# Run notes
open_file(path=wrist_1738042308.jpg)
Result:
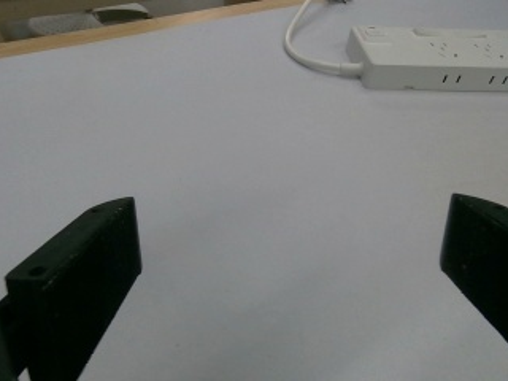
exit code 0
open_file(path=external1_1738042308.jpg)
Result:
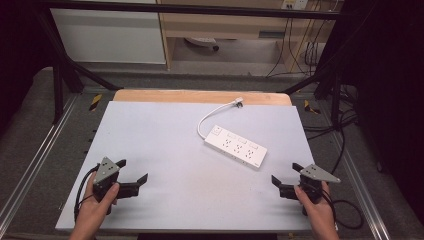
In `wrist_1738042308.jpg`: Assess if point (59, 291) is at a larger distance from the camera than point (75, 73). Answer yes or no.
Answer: No
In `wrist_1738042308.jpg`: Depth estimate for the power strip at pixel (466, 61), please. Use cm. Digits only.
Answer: 30.8
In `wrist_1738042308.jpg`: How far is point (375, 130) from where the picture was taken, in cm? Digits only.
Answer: 26.8
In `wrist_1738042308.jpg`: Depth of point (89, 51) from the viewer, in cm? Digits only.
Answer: 34.5
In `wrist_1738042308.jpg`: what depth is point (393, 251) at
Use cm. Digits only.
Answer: 18.9
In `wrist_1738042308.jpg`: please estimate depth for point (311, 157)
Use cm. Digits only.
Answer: 24.2
